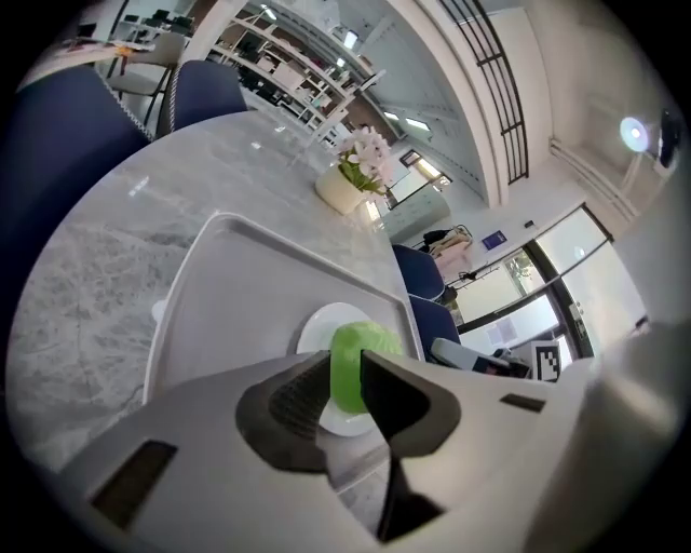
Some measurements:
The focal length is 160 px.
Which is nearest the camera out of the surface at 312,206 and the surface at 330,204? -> That would be the surface at 312,206.
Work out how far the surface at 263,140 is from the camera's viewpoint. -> Its depth is about 0.323 metres.
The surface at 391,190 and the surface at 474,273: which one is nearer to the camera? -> The surface at 474,273 is closer.
